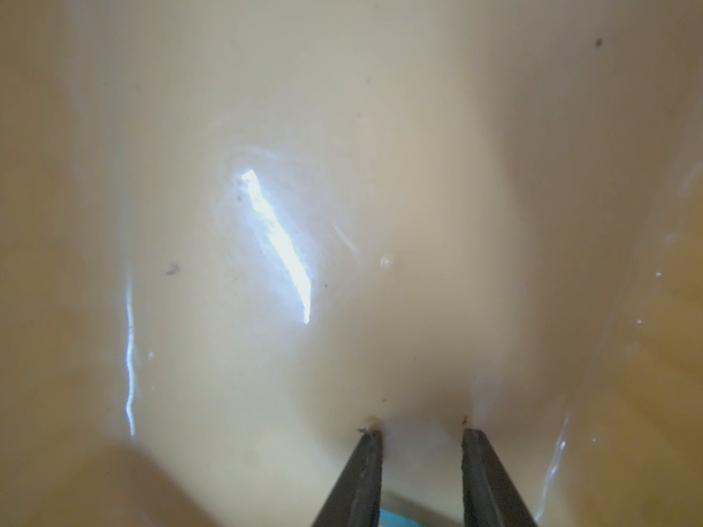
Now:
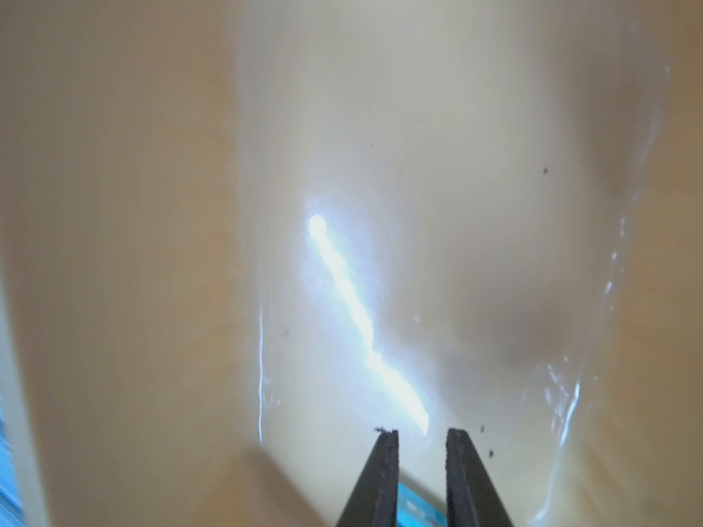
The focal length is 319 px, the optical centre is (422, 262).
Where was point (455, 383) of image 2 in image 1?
[436, 357]
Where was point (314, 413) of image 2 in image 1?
[221, 395]
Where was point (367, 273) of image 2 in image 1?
[313, 180]
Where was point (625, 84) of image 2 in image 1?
out of view
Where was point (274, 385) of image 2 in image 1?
[155, 352]
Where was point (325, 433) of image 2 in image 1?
[238, 424]
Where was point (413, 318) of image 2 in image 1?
[382, 259]
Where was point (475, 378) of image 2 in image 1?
[464, 350]
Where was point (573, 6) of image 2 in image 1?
out of view
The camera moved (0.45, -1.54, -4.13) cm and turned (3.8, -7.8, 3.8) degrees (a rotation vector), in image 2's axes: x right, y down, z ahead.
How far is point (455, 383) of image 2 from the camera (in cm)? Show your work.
Match in image 1: (436, 357)
Lens distortion: small, but non-square pixels can throw off triangulation
Depth ~ 12.8 cm
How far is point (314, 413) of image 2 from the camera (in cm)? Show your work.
Match in image 1: (221, 395)
Lens distortion: small, but non-square pixels can throw off triangulation
Depth ~ 13.4 cm
